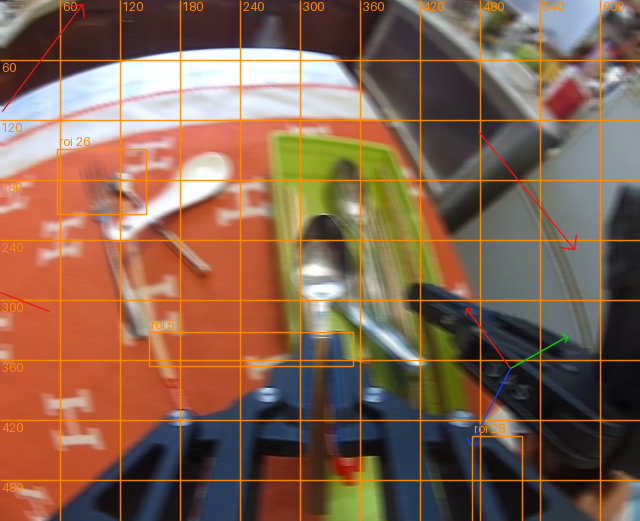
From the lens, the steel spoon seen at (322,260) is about 14 cm away.
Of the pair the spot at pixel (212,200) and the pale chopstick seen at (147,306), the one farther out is the spot at pixel (212,200).
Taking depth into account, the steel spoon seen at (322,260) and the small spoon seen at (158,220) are 15 cm apart.
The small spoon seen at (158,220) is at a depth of 21 cm.
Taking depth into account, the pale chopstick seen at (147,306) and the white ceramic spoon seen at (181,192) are 10 cm apart.
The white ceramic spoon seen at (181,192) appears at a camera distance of 22 cm.
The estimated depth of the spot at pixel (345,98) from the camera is 36 cm.
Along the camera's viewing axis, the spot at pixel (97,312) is 17 cm out.
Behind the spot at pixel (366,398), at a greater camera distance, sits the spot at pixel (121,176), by 13 cm.
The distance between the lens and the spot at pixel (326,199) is 27 cm.
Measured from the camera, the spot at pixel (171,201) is 21 cm away.
